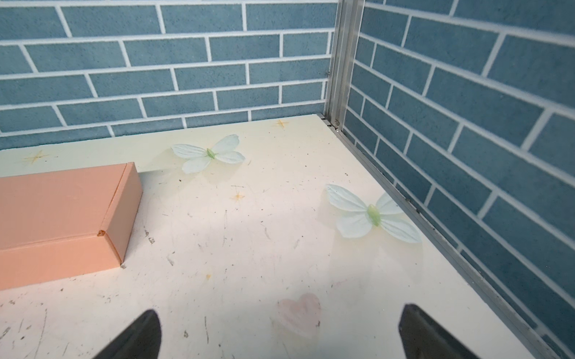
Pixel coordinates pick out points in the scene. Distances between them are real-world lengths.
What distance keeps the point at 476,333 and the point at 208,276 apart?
22.2 centimetres

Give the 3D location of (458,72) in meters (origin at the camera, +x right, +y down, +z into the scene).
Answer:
(0.188, -0.110, 0.279)

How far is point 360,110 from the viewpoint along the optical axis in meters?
0.472

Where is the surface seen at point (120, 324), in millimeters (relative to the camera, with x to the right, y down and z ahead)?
(-132, 106, 187)

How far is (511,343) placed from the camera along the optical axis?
0.638ft

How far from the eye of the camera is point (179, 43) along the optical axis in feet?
1.269

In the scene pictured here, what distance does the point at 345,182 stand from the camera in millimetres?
334

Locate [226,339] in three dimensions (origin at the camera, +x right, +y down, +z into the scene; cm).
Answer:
(-4.7, 11.3, 18.4)

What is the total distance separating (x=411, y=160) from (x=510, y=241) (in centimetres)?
14.6

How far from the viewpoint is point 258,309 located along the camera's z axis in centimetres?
20.2

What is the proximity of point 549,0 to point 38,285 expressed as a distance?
47.8cm

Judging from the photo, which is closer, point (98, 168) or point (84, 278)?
point (84, 278)

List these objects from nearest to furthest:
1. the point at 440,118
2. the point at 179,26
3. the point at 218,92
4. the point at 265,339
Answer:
1. the point at 265,339
2. the point at 440,118
3. the point at 179,26
4. the point at 218,92

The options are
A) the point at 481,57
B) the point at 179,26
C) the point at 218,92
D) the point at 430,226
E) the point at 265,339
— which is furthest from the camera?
the point at 218,92

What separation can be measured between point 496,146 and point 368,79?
232 mm

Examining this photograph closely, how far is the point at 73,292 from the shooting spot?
205mm

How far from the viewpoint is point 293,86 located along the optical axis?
0.490 meters

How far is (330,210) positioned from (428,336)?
215 mm

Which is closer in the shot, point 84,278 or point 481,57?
point 84,278

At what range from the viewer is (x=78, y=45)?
0.347 m

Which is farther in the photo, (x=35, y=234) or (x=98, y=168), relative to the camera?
(x=98, y=168)

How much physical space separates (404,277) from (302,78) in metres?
0.379

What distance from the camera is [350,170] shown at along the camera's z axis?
13.99 inches
